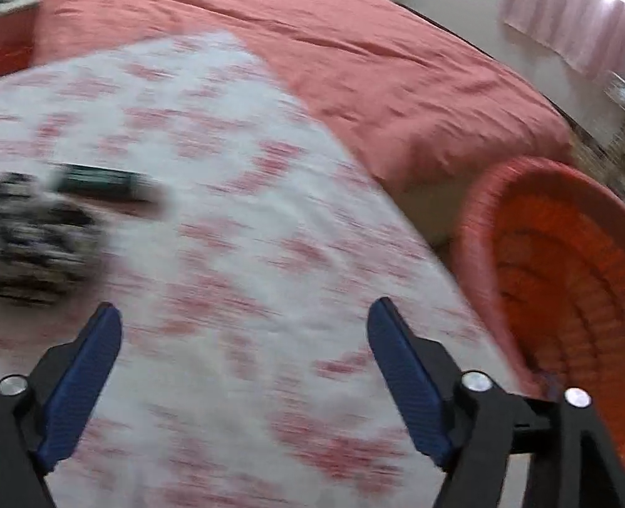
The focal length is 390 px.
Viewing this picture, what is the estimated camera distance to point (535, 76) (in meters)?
2.091

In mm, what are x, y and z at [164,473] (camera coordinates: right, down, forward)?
(-55, 91, 130)

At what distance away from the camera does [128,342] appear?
16.1 centimetres

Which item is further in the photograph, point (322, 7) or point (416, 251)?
point (322, 7)

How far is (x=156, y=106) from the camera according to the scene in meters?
0.270

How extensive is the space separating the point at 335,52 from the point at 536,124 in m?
0.618

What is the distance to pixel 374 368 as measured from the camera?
0.175 metres

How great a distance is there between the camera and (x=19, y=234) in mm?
137

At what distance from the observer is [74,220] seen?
157mm

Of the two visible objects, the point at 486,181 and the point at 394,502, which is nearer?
the point at 394,502

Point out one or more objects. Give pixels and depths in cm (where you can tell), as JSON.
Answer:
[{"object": "dark flat wrapper", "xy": [107, 183], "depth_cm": 20.2}, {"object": "basket", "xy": [580, 291]}, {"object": "floral tablecloth", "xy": [185, 423], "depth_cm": 14.5}]

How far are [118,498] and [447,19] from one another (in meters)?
3.235

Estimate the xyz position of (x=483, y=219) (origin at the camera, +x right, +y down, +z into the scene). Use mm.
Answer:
(124, -21, 260)

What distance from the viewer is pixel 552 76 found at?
1979 mm

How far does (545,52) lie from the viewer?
6.359 feet

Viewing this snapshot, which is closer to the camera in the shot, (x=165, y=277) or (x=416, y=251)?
(x=165, y=277)

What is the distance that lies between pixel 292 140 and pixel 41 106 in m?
0.222

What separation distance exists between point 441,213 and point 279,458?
0.809m
